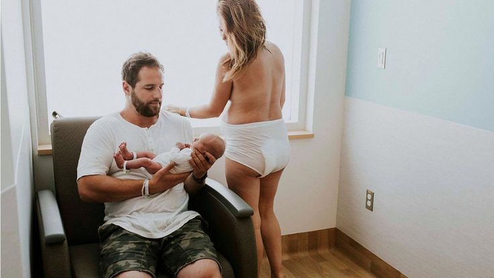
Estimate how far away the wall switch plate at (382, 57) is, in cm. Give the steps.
Endpoints: (382, 47), (381, 69)
Physical size: about 11.3 cm
Size in the image = sqrt((382 - 381)^2 + (69 - 47)^2) = 22 px
Focal length: about 510 px
Depth = focal length * physical size / size in the image = 510 * 11.3 / 22 = 262.0 cm
